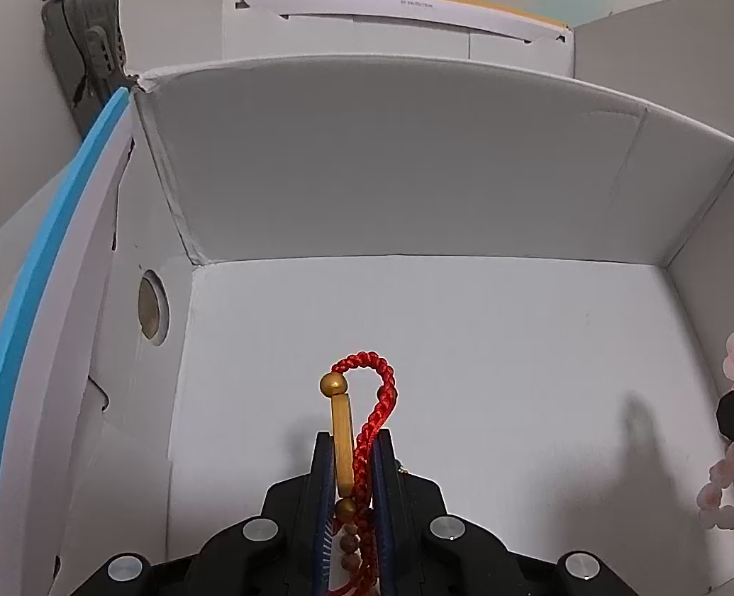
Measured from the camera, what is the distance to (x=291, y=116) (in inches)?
6.86

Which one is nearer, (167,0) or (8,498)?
(8,498)

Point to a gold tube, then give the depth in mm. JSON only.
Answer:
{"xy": [343, 443], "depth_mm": 111}

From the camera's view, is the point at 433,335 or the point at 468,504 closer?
the point at 468,504

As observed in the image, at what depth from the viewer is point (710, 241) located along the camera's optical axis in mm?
225

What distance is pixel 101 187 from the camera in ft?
0.408

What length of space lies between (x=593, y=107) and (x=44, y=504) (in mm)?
257

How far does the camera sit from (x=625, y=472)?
0.603 feet

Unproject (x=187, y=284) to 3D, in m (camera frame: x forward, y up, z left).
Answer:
(0.225, 0.009, 0.098)

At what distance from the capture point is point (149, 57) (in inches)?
6.29

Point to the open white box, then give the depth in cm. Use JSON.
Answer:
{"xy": [425, 177], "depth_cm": 20.8}

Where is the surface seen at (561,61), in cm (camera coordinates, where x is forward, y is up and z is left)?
(37.2, 25.0, -20.0)

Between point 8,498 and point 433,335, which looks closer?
point 8,498

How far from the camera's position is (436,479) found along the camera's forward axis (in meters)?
0.180

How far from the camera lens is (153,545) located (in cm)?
14.1

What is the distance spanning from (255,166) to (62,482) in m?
0.154

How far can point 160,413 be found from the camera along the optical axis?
173 millimetres

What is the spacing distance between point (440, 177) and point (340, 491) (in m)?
0.158

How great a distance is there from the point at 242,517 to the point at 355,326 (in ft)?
0.358
